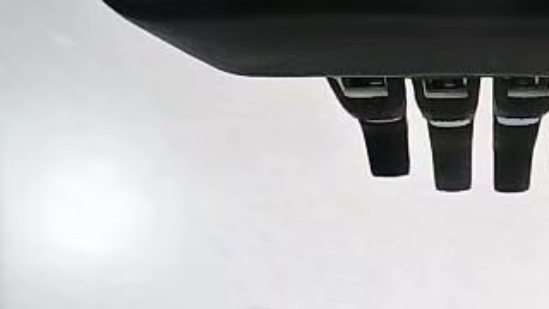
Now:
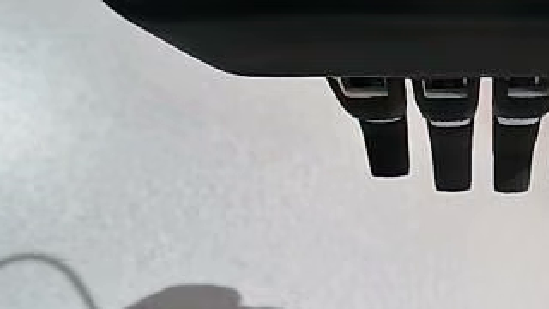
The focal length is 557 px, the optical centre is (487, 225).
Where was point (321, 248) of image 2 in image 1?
[382, 229]
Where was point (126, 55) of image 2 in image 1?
[163, 114]
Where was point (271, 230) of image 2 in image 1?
[334, 226]
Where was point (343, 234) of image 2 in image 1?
[398, 210]
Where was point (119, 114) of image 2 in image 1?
[175, 166]
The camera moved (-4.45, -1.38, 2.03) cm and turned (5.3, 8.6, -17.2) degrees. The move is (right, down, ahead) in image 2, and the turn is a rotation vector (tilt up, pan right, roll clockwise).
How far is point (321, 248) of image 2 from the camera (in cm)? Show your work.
Match in image 1: (382, 229)
Lens distortion: small
With the camera's turn undone = (382, 229) rotated by (-5.3, -8.6, 17.2) degrees = (289, 236)
Shift in x = 289 − 321 = -32 px
Pixels from centre = 289 − 487 = -198 px
Depth = (focal length × move right − pixels from centre × move ahead) ÷ shift = (557 × (-4.45) − (-198) × 2.03) ÷ (-32) = (-2478.65 − (-401.94)) ÷ (-32) = -2076.71 ÷ (-32) = 64.9 cm
